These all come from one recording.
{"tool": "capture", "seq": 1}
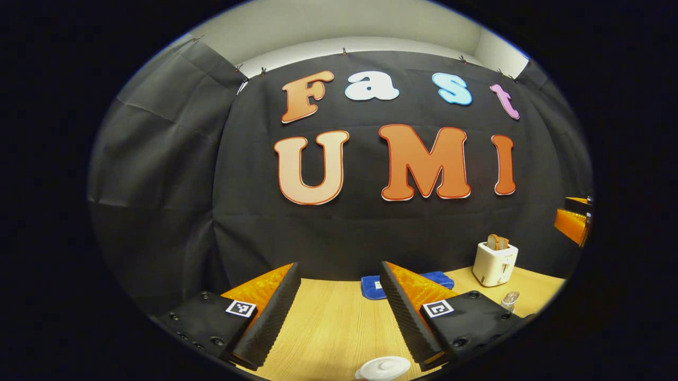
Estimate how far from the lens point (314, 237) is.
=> 64.6 centimetres.
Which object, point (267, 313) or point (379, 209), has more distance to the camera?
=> Point (379, 209).
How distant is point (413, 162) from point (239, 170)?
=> 71.8 centimetres.
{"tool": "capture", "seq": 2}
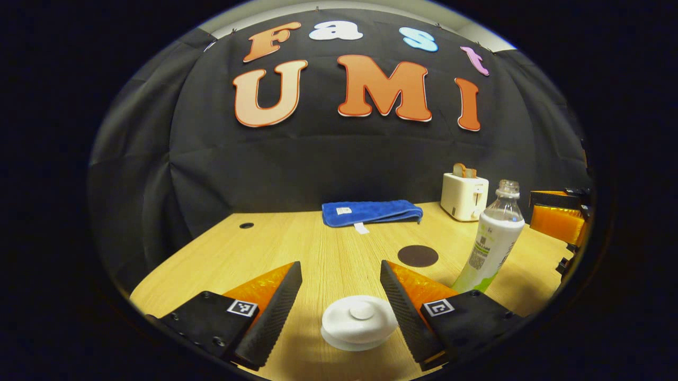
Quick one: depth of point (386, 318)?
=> 13.4 centimetres.
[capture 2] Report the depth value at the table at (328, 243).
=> 43.8 centimetres.
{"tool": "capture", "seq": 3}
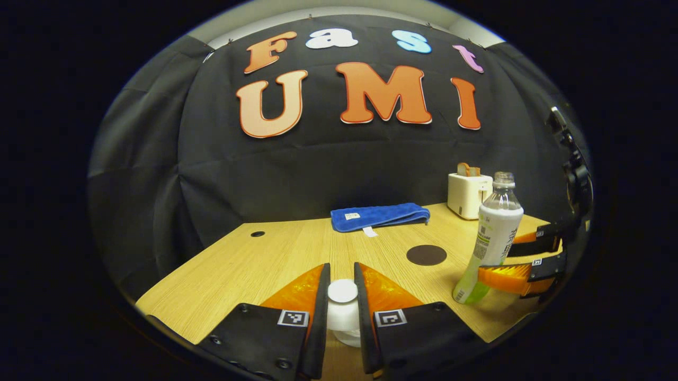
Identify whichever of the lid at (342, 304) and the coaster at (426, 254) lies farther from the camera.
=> The coaster.
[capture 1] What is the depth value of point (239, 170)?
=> 65.1 centimetres.
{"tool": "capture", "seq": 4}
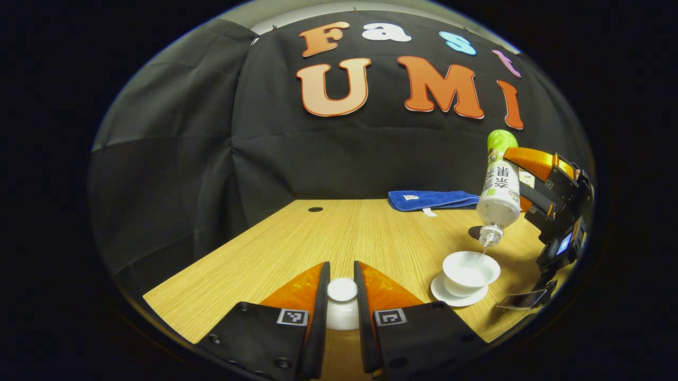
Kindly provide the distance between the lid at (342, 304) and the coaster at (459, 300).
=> 16.9 centimetres.
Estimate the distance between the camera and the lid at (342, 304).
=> 8.9 centimetres.
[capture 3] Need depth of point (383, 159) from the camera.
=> 61.7 centimetres.
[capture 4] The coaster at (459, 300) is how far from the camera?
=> 12.9 centimetres.
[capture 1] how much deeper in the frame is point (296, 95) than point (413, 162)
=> 10.6 centimetres.
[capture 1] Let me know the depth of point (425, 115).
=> 56.8 centimetres.
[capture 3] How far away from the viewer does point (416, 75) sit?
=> 48.0 centimetres.
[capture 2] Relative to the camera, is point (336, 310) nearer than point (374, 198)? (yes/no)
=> Yes.
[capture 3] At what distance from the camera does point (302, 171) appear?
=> 64.1 centimetres.
